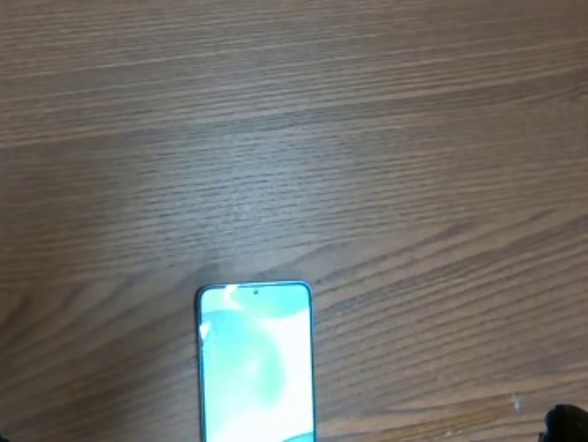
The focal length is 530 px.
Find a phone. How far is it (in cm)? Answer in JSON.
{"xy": [254, 320], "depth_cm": 34.2}
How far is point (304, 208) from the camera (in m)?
0.358
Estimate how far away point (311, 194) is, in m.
0.359
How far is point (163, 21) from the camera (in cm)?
34.0
